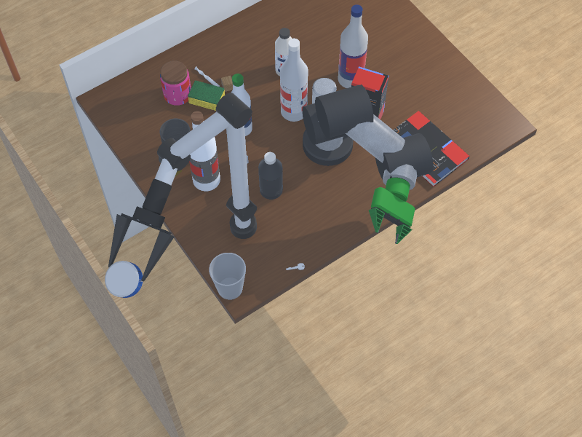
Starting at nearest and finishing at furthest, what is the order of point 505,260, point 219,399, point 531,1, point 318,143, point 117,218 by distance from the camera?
point 117,218
point 318,143
point 219,399
point 505,260
point 531,1

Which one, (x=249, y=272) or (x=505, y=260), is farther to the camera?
(x=505, y=260)

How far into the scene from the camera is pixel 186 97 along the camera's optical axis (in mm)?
2720

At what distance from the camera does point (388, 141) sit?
93.71 inches

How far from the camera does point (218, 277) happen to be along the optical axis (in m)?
2.44

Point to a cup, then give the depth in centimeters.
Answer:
[228, 274], 245.8 centimeters

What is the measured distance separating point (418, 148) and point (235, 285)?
0.58 meters

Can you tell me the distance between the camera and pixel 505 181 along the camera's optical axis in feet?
12.03

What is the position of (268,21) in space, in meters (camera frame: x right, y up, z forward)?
(-0.068, 0.600, 2.892)

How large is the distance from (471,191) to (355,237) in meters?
1.24

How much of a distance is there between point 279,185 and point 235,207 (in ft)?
0.58

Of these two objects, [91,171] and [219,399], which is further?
[91,171]

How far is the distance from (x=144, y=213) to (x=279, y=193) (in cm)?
47.6

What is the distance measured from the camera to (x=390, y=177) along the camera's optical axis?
2.39 meters

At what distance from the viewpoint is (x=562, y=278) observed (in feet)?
11.37

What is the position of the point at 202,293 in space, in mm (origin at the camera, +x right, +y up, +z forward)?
(-321, -270, 3439)

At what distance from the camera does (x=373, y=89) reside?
255.7 cm

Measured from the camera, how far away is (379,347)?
3336 millimetres
